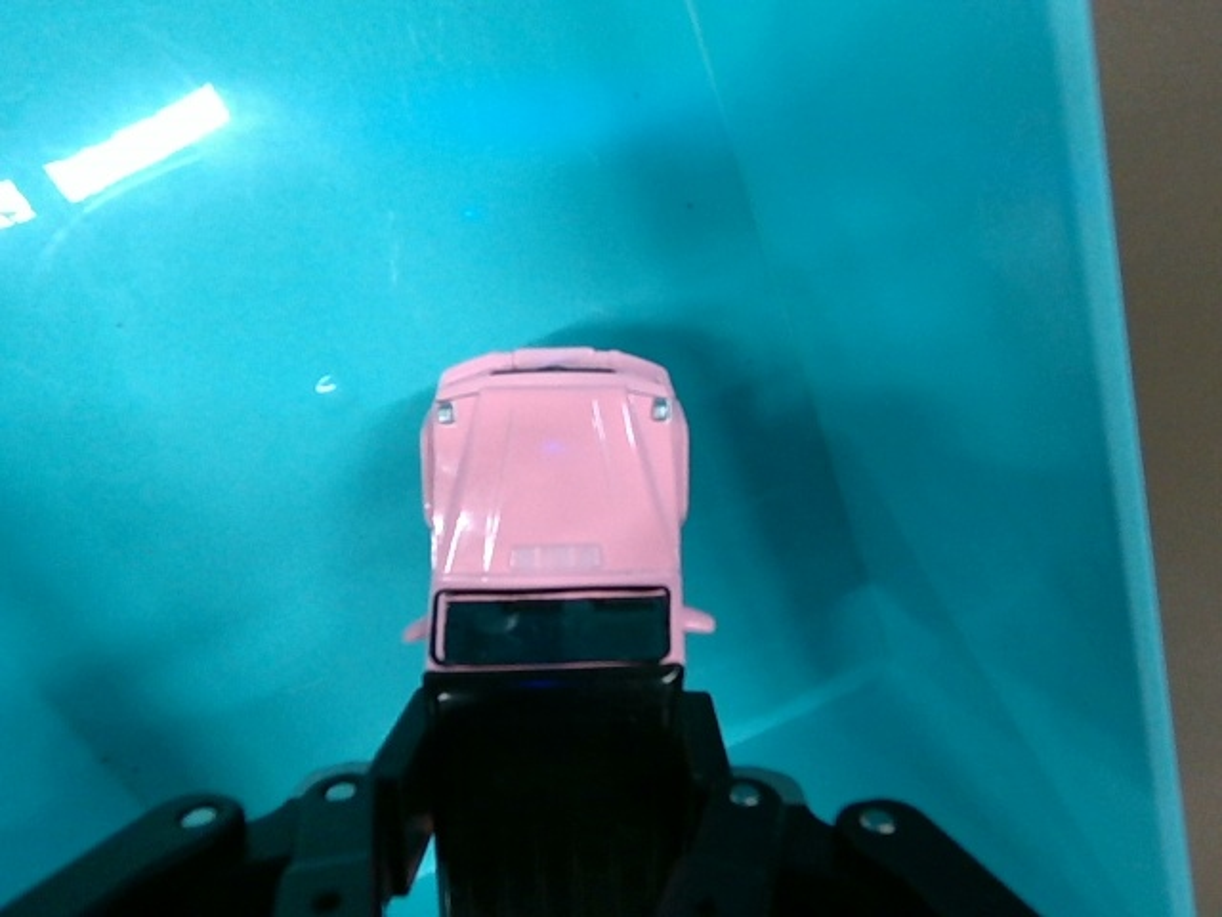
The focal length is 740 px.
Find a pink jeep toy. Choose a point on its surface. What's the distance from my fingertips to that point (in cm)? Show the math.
Where the fingertips would meet: at (567, 730), depth ~ 16.4 cm
Pink jeep toy: at (554, 449), depth ~ 14.4 cm
Ahead = object depth - fingertip depth = 14.4 - 16.4 = -2.0 cm
Right of the fingertips ~ -0.1 cm
Down from the fingertips ~ -6.2 cm
Distance = sqrt(ahead**2 + right**2 + down**2) = sqrt((-2.0)**2 + (-0.1)**2 + (-6.2)**2) = 6.5 cm
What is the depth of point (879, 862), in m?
0.10
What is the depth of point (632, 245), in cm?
18.0
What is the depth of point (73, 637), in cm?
19.1
